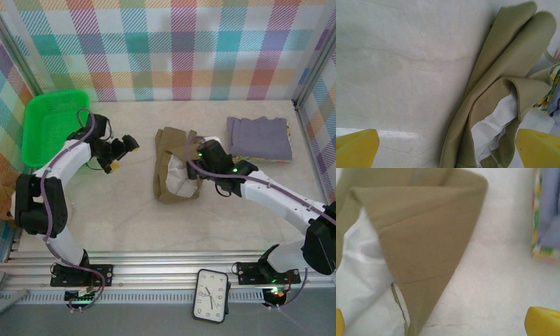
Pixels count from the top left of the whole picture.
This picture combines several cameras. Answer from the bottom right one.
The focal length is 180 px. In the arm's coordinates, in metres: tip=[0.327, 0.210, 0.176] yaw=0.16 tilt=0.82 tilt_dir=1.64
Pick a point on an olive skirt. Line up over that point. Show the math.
Olive skirt: at (424, 239)
Going straight down, the gripper lands at: (423, 317)
Error right in the picture: about 0.001 m
Error up in the picture: about 0.091 m
Picture right, in the arm's axes = (cos(yaw), sin(yaw)) = (cos(0.16), sin(0.16)) = (0.987, 0.159)
Picture up, in the arm's axes = (-sin(yaw), cos(yaw)) = (-0.159, 0.987)
Move = error right * picture right + error up * picture up = 0.001 * (0.987, 0.159) + 0.091 * (-0.159, 0.987) = (-0.013, 0.090) m
Target = tip + move = (0.327, 0.210) + (-0.013, 0.090) = (0.314, 0.300) m
Length of the move = sqrt((-0.013)^2 + 0.090^2) = 0.091 m
Lined up before the move (within 0.02 m)? 0.091 >= 0.02, so no
